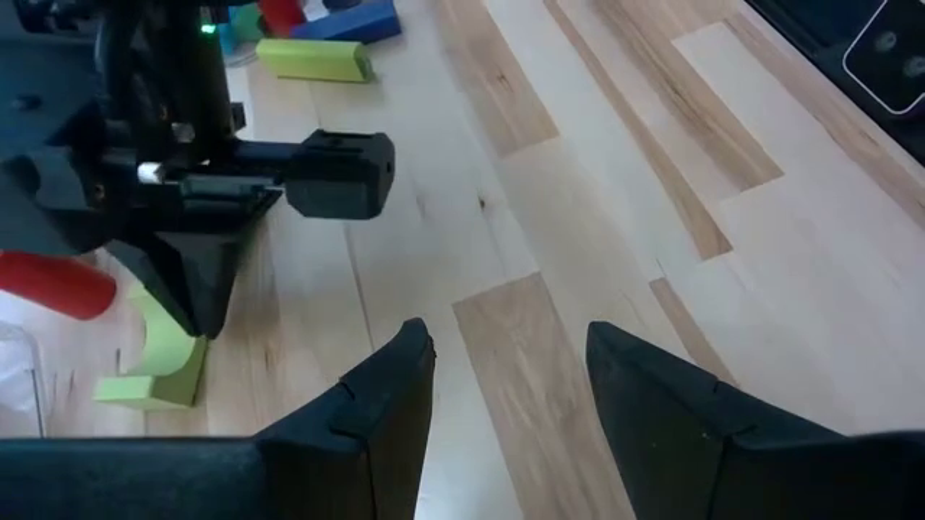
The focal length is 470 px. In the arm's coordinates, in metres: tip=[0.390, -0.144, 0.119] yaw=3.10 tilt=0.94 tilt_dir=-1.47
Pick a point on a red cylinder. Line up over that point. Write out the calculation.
Red cylinder: at (49, 283)
Where the gripper would land: (541, 444)
Offset right in the picture ≈ -0.239 m
Offset up in the picture ≈ 0.077 m
Picture right, in the arm's axes = (cos(yaw), sin(yaw)) = (cos(3.10), sin(3.10)) = (-0.999, 0.042)
Picture up, in the arm's axes = (-sin(yaw), cos(yaw)) = (-0.042, -0.999)
Move = offset right × picture right + offset up × picture up = -0.239 × (-0.999, 0.042) + 0.077 × (-0.042, -0.999) = (0.236, -0.087) m
Goal = tip + move = (0.390, -0.144) + (0.236, -0.087) = (0.626, -0.231) m
Distance to move = √(0.236² + (-0.087)²) = 0.252 m
Lined up before the move (within 0.02 m)? 0.252 ≥ 0.02, so no
